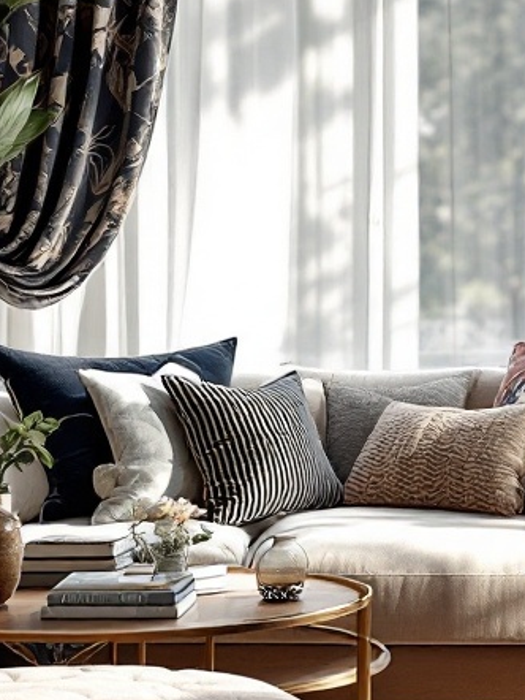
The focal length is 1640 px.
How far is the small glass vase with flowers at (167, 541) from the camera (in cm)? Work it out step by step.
Edges: (133, 535), (212, 535)
Actual size ≈ 14.6 cm
Size in pixels = 212 - 133 = 79 px
Distance = focal length · actual size / size in pixels = 1640 · 14.6 / 79 = 303.1 cm
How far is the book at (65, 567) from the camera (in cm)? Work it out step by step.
Edges: (22, 570), (130, 563)
Actual size ≈ 20.0 cm
Size in pixels = √((130 - 22)² + (570 - 563)²) = 108 px
Distance = focal length · actual size / size in pixels = 1640 · 20.0 / 108 = 303.7 cm
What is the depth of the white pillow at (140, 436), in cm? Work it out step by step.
Edges: (126, 373), (126, 521)
Actual size ≈ 35.2 cm
Size in pixels = 521 - 373 = 148 px
Distance = focal length · actual size / size in pixels = 1640 · 35.2 / 148 = 390.1 cm
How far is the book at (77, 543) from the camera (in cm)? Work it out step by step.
Edges: (22, 540), (134, 540)
Actual size ≈ 20.7 cm
Size in pixels = 134 - 22 = 112 px
Distance = focal length · actual size / size in pixels = 1640 · 20.7 / 112 = 303.1 cm
